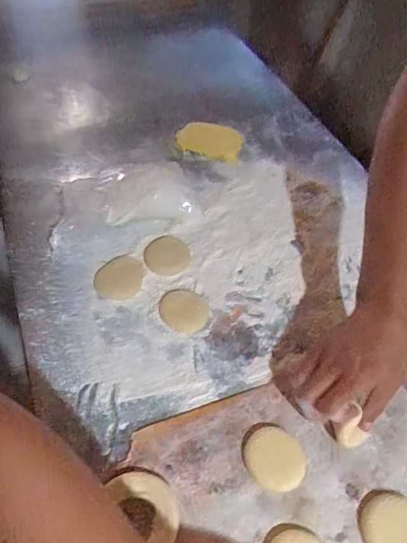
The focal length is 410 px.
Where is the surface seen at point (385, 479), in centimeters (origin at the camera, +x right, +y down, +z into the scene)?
(19.3, 22.1, 43.9)

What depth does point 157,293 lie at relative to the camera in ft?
1.838

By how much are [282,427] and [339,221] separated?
0.358 meters

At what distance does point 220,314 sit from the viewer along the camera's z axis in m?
0.554

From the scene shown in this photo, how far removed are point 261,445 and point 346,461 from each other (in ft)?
0.307

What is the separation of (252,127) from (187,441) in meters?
0.589

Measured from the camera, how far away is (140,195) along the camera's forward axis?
601mm

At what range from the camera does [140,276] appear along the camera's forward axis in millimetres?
569

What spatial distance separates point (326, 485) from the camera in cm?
42.9

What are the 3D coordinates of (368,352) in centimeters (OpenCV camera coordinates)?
(16.9, 8.3, 42.2)

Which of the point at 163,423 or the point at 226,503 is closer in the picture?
the point at 226,503

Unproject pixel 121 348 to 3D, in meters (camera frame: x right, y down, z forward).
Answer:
(-0.100, 0.095, 0.507)

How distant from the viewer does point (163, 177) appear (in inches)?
24.37

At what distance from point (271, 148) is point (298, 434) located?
1.707 feet

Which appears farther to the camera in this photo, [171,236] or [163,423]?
[171,236]

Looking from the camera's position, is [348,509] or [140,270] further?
[140,270]

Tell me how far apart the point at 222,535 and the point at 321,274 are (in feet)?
1.190

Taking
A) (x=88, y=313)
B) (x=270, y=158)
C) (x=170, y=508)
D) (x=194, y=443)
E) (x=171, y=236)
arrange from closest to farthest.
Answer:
(x=170, y=508) → (x=194, y=443) → (x=88, y=313) → (x=171, y=236) → (x=270, y=158)

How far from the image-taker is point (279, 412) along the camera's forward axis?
1.546 feet

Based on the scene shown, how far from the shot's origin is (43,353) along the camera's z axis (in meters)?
0.497

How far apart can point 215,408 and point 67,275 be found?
0.868 feet

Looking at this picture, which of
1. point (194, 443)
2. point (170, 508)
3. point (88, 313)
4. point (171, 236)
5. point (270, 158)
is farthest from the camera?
point (270, 158)

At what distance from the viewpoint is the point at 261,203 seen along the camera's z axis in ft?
2.218
